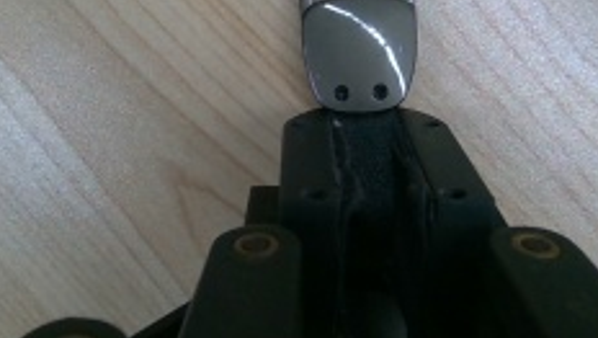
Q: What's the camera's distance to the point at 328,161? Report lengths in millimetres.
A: approximately 78 millimetres
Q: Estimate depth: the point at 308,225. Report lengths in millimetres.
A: approximately 73 millimetres
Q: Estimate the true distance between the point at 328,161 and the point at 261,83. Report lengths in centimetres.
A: approximately 3.7 centimetres
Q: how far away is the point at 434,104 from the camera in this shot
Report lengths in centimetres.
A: approximately 10.8 centimetres
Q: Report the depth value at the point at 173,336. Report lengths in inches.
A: approximately 2.7 inches
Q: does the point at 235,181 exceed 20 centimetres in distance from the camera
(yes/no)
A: no
